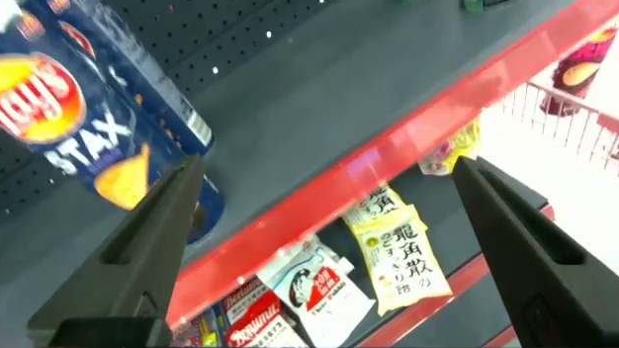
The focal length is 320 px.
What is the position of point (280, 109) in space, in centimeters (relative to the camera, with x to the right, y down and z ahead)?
(-3.4, -7.4, 37.2)

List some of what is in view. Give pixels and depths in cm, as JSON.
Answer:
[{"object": "blue chip can", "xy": [89, 126], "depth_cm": 19.4}]

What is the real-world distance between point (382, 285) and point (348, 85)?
0.396 metres

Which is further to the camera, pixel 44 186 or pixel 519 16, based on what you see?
pixel 44 186

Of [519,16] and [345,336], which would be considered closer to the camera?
[519,16]

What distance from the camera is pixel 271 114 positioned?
0.374 m

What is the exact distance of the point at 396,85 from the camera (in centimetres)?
31.3

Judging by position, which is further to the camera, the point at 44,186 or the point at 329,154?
the point at 44,186

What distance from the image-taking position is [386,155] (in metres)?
0.288

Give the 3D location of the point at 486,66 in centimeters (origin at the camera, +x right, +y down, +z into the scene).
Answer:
(15.6, -9.5, 28.9)

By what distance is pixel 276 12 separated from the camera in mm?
484

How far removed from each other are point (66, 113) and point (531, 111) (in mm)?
713

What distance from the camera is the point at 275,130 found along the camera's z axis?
349mm

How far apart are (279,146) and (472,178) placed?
23.5 cm

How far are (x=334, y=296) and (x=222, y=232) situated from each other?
0.385 m

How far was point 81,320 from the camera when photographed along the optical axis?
0.062 meters

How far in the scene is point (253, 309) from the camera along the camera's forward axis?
636mm

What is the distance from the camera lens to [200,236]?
27.9 centimetres
